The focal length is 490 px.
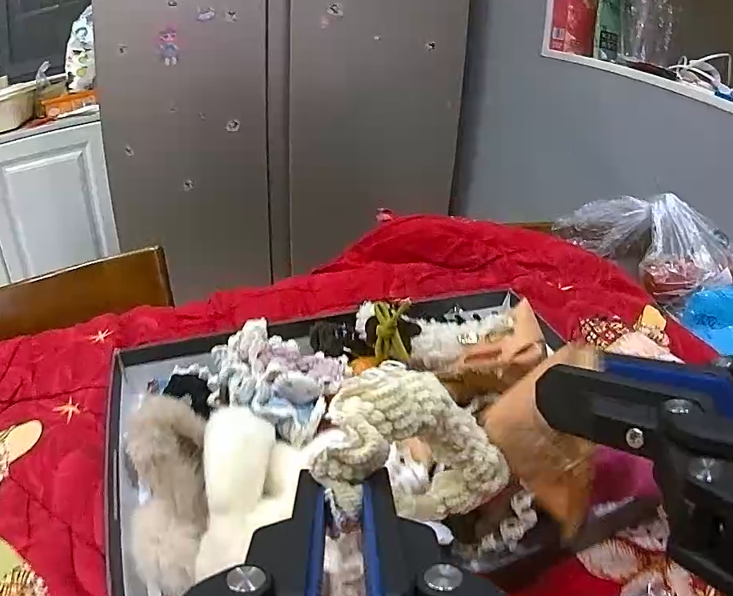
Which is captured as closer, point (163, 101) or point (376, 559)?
point (376, 559)

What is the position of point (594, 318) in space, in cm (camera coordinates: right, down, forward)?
(20.9, 1.4, 41.5)

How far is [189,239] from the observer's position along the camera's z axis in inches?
45.72

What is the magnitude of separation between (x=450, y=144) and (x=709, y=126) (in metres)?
0.73

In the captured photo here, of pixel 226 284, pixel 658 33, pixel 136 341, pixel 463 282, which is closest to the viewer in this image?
pixel 136 341

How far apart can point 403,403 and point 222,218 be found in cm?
113.1

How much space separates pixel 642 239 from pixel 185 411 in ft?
2.01

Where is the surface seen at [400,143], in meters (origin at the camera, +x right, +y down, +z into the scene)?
(0.089, -0.399, 1.223)

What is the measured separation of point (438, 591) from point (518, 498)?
138 mm

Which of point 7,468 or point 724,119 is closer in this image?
point 7,468

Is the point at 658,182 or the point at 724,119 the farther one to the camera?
the point at 658,182

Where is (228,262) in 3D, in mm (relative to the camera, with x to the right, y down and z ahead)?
(-354, -97, 1234)

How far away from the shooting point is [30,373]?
1.053 feet

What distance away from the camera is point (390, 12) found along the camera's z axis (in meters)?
1.03

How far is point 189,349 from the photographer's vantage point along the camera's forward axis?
1.040 ft

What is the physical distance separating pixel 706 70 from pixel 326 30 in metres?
0.80

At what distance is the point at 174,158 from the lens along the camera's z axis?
41.09 inches

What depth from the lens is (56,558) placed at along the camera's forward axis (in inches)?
7.75

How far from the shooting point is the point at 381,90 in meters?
1.13

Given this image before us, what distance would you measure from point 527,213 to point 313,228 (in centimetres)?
54.5

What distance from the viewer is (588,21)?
0.85m

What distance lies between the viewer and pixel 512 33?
1.05 m

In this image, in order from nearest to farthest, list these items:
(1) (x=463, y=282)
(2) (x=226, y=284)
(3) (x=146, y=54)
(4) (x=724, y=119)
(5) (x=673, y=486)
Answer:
(5) (x=673, y=486)
(1) (x=463, y=282)
(4) (x=724, y=119)
(3) (x=146, y=54)
(2) (x=226, y=284)
